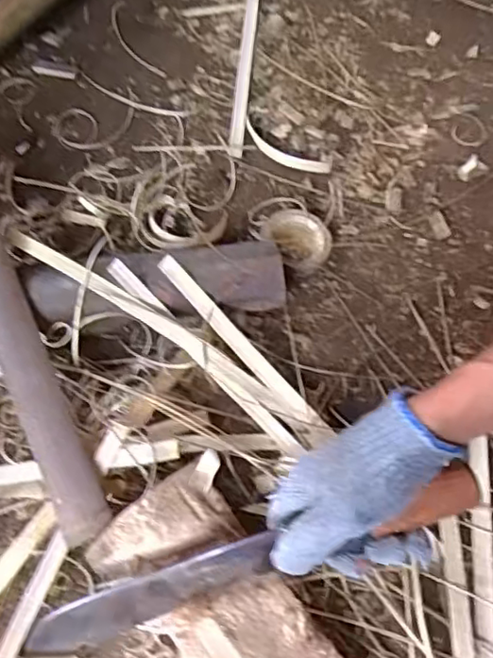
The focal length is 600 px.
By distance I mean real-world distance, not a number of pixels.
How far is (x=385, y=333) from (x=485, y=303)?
110 millimetres

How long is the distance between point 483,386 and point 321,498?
12.6 centimetres

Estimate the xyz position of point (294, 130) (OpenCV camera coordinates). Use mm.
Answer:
(56, -235, 711)

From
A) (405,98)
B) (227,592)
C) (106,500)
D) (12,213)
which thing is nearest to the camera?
(227,592)

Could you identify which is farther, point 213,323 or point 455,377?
point 213,323

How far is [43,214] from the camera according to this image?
2.123 ft

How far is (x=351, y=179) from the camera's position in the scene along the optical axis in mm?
688

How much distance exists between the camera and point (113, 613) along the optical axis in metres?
0.437

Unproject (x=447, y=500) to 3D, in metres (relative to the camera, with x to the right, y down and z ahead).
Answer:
(0.138, 0.118, 0.417)

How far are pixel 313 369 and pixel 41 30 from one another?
1.867ft

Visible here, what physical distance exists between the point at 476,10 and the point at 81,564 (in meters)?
0.829

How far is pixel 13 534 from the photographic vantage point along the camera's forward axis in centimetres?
49.4

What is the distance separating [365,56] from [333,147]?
0.504 feet

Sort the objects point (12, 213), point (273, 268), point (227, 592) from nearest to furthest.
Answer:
point (227, 592) < point (273, 268) < point (12, 213)

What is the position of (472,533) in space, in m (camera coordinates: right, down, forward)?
(0.186, 0.168, 0.500)

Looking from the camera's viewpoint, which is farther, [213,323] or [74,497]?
[213,323]

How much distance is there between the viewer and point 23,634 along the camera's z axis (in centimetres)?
44.8

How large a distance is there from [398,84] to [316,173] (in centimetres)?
17.5

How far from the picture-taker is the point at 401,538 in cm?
42.1

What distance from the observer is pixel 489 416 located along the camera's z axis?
389mm

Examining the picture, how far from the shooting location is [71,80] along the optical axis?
725mm

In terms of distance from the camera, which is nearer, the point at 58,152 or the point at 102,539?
the point at 102,539

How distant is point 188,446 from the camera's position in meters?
0.517
